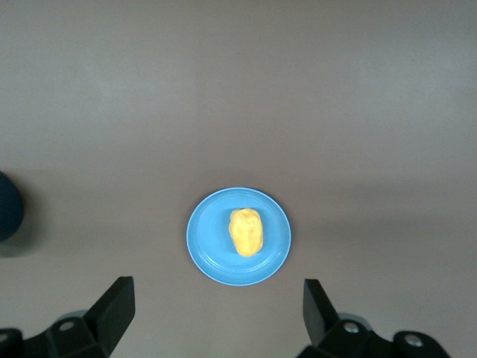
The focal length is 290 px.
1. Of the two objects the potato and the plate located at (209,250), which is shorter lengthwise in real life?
the potato
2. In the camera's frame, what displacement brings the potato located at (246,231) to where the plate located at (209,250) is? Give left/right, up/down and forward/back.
7.2 cm left; 4.8 cm down; 6.0 cm forward
